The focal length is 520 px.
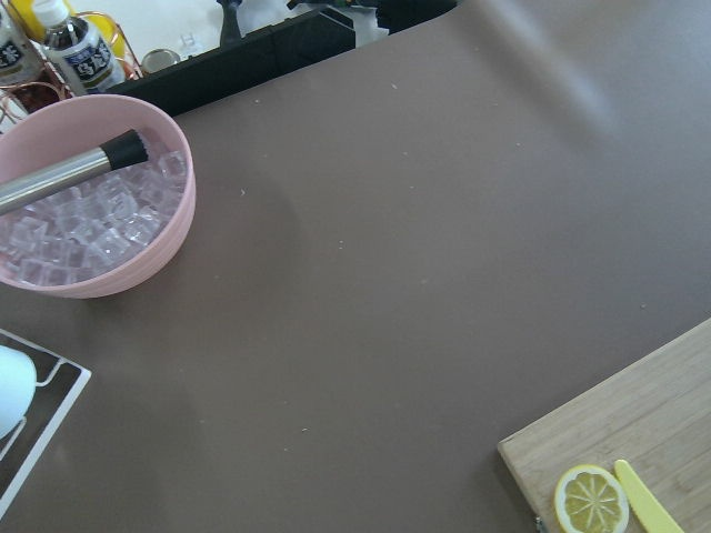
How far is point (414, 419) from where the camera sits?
0.454 m

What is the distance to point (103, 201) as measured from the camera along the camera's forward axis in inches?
18.70

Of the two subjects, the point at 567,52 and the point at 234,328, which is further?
the point at 567,52

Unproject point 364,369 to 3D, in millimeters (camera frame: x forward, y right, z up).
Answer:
(472, 8, -91)

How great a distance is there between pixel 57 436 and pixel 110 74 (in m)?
0.391

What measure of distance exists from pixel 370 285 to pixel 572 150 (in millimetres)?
273

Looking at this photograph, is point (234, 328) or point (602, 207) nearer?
point (234, 328)

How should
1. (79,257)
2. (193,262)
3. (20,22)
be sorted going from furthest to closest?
(20,22)
(193,262)
(79,257)

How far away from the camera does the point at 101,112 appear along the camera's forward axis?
19.12 inches

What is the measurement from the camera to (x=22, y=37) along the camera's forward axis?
1.864 ft

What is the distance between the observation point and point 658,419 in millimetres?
436

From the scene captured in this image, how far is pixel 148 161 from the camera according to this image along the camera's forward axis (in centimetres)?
49.1

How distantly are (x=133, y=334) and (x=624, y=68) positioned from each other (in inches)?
24.41

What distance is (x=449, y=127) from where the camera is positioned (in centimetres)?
58.0

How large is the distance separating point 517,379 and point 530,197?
0.637 ft

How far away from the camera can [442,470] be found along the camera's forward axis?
0.436 m

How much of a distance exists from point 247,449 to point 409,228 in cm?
26.1

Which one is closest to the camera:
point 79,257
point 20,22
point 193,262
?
point 79,257

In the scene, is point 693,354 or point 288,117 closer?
point 693,354

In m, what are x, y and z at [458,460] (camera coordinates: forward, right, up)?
(0.439, 0.087, -0.162)

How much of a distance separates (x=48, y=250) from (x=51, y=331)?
0.089 metres

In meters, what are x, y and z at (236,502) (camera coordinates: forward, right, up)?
(0.428, -0.099, -0.193)

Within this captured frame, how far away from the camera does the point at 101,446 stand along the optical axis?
448 mm
